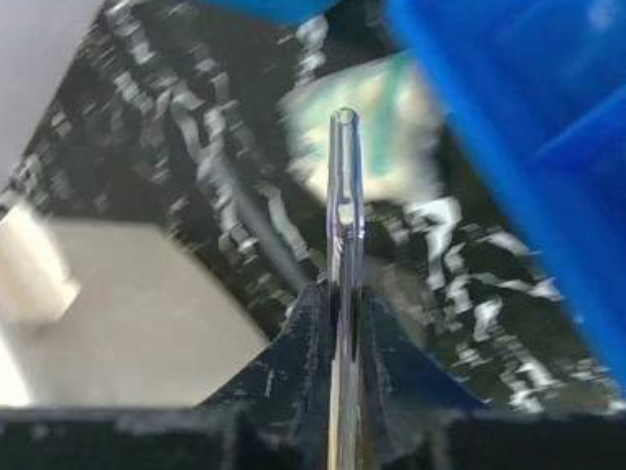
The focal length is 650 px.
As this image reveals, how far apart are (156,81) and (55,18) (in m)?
0.12

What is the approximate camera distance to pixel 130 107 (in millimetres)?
539

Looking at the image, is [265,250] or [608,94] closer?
[608,94]

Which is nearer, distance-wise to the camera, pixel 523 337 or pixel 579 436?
pixel 579 436

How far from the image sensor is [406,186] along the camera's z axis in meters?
0.33

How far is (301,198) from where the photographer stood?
0.42m

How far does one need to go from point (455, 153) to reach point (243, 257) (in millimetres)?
177

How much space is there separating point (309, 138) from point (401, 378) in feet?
0.97

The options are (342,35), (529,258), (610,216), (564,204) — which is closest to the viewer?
(564,204)

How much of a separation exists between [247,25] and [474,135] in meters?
0.25

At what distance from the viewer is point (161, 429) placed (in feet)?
0.13

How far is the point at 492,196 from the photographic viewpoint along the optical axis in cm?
33.0

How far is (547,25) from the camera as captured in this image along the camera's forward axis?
0.30 meters

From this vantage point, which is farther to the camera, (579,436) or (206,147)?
(206,147)

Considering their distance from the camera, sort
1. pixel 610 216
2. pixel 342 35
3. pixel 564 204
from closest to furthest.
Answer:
pixel 564 204
pixel 610 216
pixel 342 35

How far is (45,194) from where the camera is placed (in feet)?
2.08

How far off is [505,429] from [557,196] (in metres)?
0.23

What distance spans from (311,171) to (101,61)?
0.28 metres

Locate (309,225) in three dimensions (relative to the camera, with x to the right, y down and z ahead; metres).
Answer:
(-0.002, -0.006, 0.413)

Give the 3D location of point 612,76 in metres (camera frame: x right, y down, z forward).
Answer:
(0.138, -0.073, 0.286)

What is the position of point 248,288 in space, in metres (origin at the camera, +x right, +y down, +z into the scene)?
(-0.044, 0.037, 0.451)

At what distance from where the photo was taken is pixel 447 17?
285 millimetres

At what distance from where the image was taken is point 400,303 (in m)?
0.37
